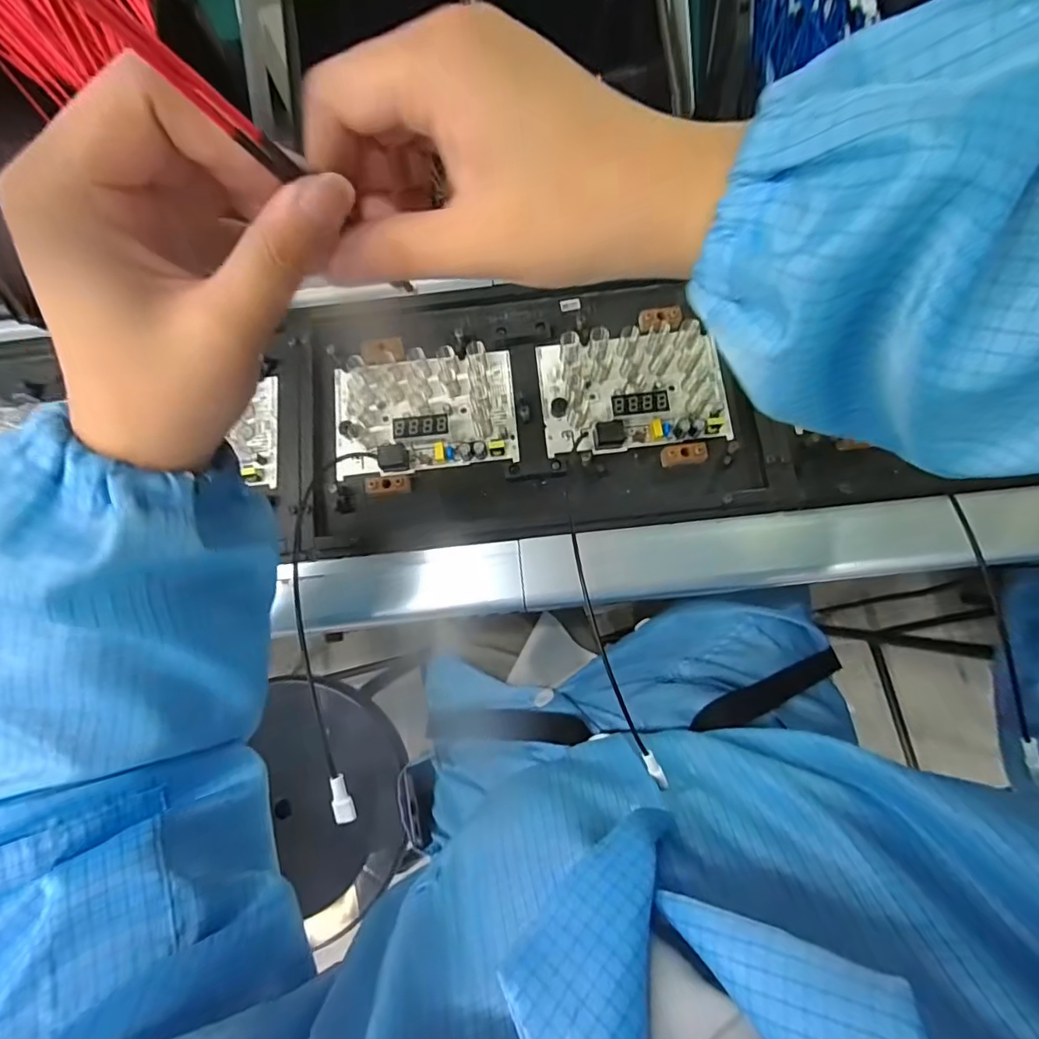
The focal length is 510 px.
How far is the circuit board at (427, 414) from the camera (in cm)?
38.1
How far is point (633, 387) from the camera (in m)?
0.357
